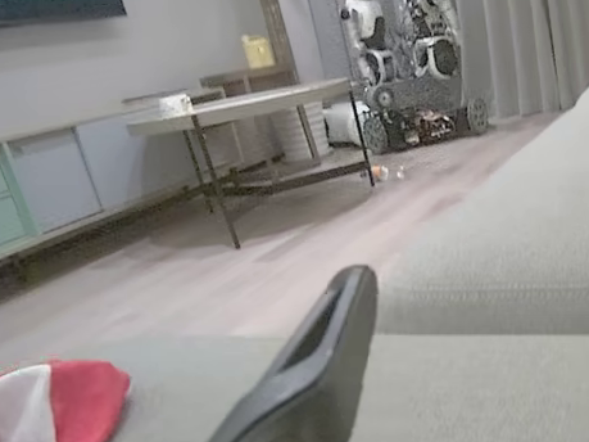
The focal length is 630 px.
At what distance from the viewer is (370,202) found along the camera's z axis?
246.7cm

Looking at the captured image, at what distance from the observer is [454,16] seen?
3.42 meters

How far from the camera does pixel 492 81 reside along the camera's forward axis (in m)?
3.69

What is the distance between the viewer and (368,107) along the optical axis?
3.50 metres

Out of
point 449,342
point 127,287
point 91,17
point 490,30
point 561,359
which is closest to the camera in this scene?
point 561,359

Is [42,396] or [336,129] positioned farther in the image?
[336,129]

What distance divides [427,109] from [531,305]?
303.0 centimetres

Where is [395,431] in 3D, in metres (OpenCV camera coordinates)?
(0.052, 0.110, 0.332)

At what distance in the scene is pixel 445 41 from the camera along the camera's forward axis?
11.236ft

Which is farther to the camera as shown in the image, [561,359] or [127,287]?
[127,287]

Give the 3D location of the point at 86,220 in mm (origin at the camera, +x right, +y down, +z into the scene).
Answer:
(-702, -1, 2563)

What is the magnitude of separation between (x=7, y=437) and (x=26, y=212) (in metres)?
2.11

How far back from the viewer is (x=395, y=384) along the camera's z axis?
383mm

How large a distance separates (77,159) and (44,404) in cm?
223.3

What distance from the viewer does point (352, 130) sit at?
12.295ft

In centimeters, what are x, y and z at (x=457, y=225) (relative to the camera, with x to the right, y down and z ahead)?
(18.7, 0.5, 73.0)

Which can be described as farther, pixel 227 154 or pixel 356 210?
pixel 227 154

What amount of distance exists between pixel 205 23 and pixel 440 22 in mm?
1202

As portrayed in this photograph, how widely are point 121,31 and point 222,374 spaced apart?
2.85 m

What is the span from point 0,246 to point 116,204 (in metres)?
0.44

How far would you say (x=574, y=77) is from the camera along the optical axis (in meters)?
3.42

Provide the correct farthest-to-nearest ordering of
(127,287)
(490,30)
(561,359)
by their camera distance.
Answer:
1. (490,30)
2. (127,287)
3. (561,359)

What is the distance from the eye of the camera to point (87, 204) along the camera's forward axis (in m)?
2.58
